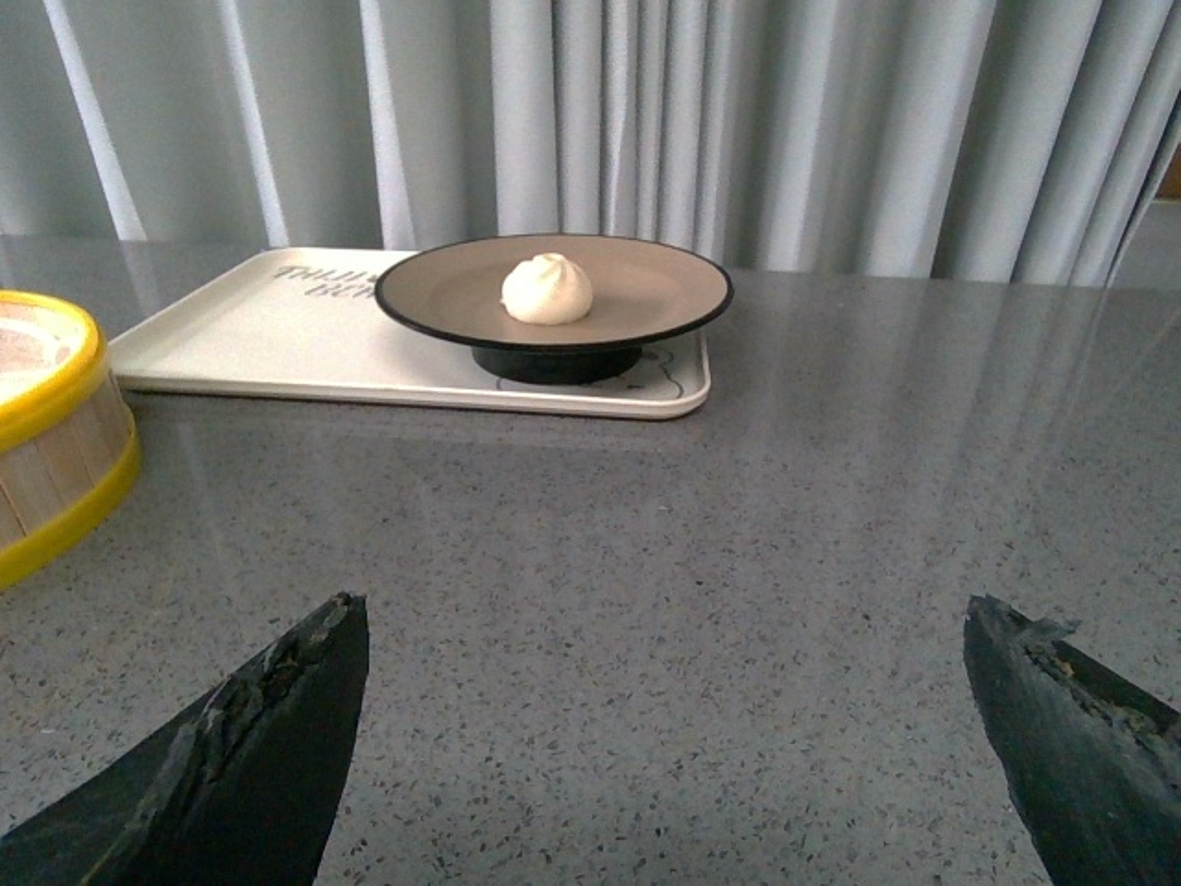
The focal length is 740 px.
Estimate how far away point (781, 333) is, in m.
0.550
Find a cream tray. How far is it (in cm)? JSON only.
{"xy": [242, 323], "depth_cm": 54.1}
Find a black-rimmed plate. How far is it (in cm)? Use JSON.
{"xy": [646, 285], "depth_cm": 51.7}
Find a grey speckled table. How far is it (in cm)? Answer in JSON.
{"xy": [739, 536], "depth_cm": 32.6}
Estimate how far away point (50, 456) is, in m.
0.296
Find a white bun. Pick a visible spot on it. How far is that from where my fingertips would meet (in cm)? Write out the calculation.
Where the fingertips would meet: at (648, 617), depth ≈ 10.0 cm
White bun: at (548, 288), depth ≈ 45.6 cm
Forward = object depth − fingertip depth = 45.6 − 10.0 = 35.6 cm
Right of the fingertips ≈ -3.4 cm
Down from the fingertips ≈ -12.4 cm
Distance = √(forward² + right² + down²) = √(35.6² + (-3.4)² + (-12.4)²) = 37.9 cm
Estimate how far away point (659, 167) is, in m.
0.650
